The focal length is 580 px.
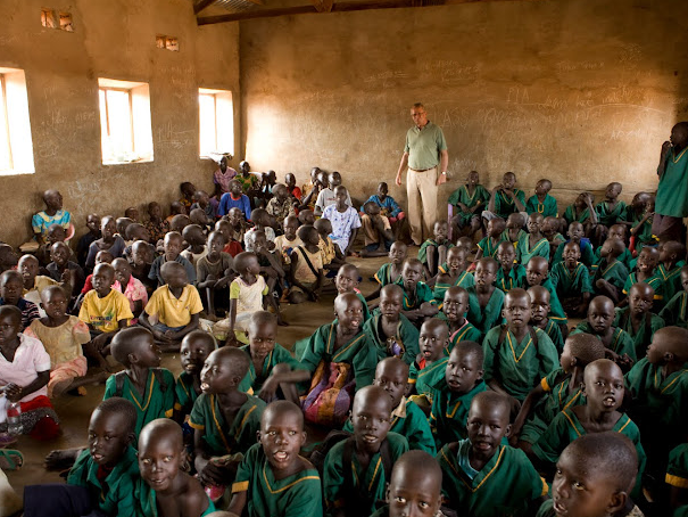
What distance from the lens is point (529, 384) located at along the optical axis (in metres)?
3.44

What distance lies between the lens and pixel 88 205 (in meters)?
7.49

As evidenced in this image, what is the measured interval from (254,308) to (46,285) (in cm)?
161

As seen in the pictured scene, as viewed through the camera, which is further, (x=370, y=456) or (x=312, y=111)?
(x=312, y=111)

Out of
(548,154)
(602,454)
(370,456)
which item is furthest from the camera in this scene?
(548,154)

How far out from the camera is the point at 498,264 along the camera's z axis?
5125mm

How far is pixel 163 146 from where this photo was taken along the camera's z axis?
868 centimetres

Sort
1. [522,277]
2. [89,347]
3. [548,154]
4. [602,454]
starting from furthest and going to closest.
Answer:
[548,154], [522,277], [89,347], [602,454]

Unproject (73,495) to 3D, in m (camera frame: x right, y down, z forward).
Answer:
(-1.11, 0.97, 2.40)

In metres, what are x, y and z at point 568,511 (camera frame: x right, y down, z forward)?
(0.68, 0.76, 1.77)

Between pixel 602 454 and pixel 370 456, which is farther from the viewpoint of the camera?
pixel 370 456

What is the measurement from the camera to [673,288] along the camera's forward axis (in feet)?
15.5

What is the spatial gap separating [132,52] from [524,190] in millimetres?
5968

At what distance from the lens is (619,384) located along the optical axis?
2.49 meters

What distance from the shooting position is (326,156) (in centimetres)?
1001

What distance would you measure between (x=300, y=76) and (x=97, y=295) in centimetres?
655

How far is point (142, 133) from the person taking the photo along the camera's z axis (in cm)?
849

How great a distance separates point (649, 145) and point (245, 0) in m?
6.64

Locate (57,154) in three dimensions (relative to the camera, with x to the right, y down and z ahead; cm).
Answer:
(-344, -125, 703)

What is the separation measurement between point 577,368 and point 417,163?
576 centimetres

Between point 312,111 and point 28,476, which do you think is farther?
point 312,111

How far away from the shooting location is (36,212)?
22.3ft

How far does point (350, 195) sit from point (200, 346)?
7.20 meters
